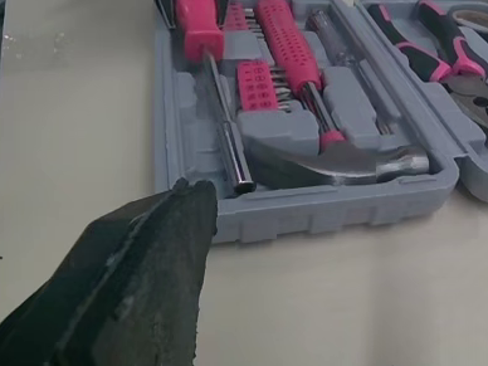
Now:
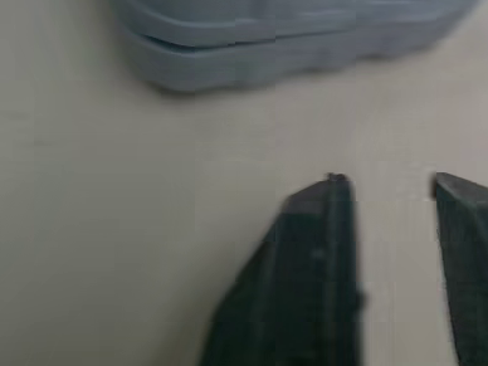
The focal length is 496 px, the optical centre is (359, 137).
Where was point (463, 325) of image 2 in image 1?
on the gripper
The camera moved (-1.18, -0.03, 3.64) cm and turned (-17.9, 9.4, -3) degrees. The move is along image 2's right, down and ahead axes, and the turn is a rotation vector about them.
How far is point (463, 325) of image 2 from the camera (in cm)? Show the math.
Same point in image 1: it moves with the camera, so can't triangulate
Depth ≈ 7.5 cm
